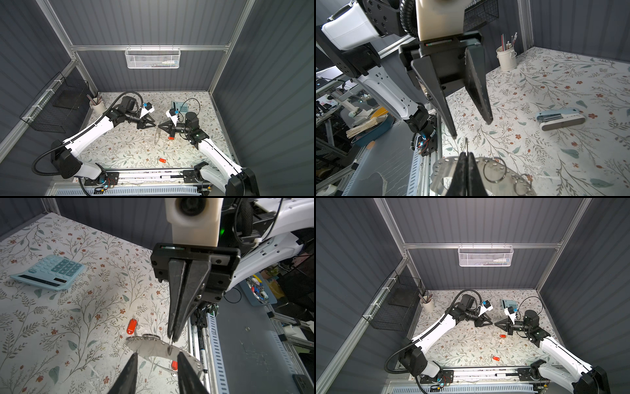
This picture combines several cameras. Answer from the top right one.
Can you tell me whether the spot at (423, 176) or the pale blue stapler seen at (560, 118) is closer to the camera?
the pale blue stapler seen at (560, 118)
Find the depth of the spot at (583, 164).
0.243 metres
Compute the depth of the spot at (363, 134) in camera coordinates.
0.677 metres
Depth-wise, which is further back, the spot at (393, 135) or the spot at (537, 188)?
the spot at (393, 135)
Tell me the distance from the viewpoint to the spot at (383, 167).
0.504 metres
the depth at the spot at (457, 147)?
0.415 metres
Please estimate how far the spot at (457, 147) lies from the pale blue stapler seen at (560, 118).
0.340 metres
